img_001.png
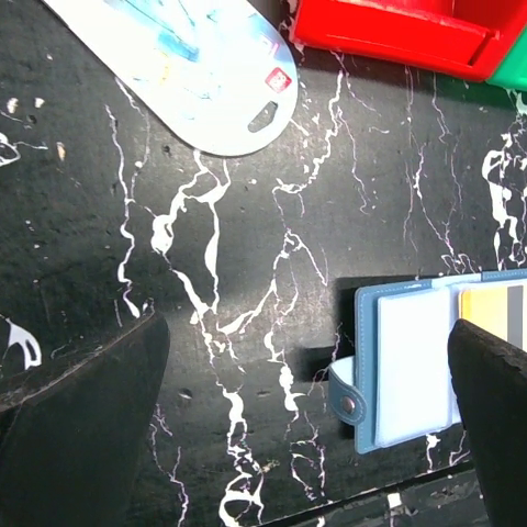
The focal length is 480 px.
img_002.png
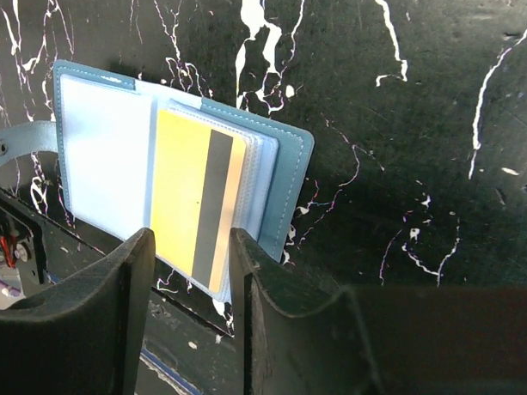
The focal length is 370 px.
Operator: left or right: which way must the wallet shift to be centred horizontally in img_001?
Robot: left
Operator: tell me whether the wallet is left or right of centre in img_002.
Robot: left
